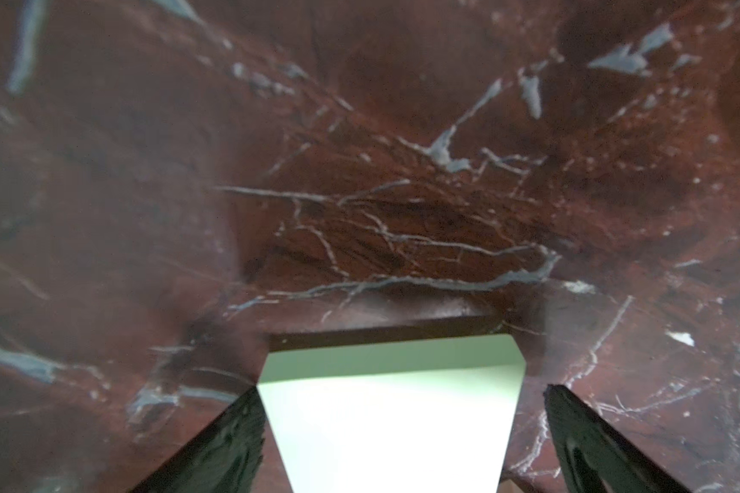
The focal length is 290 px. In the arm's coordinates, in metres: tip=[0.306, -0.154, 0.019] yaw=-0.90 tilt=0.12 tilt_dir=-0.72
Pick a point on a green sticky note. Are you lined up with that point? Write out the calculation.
Green sticky note: pixel (390, 417)
Spot straight below the gripper: (405, 398)
Gap right in the image ≈ -0.006 m
Gap up in the image ≈ 0.001 m
Image right, in the arm's axes = (cos(yaw), sin(yaw)) = (cos(-0.90), sin(-0.90)) = (0.622, -0.783)
Image up, in the arm's axes = (-sin(yaw), cos(yaw)) = (0.783, 0.622)
Move = gap right × image right + gap up × image up = -0.006 × (0.622, -0.783) + 0.001 × (0.783, 0.622) = (-0.003, 0.005) m
Goal = tip + move = (0.306, -0.154) + (-0.003, 0.005) = (0.303, -0.149) m
Distance to move = √((-0.003)² + 0.005²) = 0.006 m
Lined up (within 0.02 m)? 0.006 < 0.02, so yes
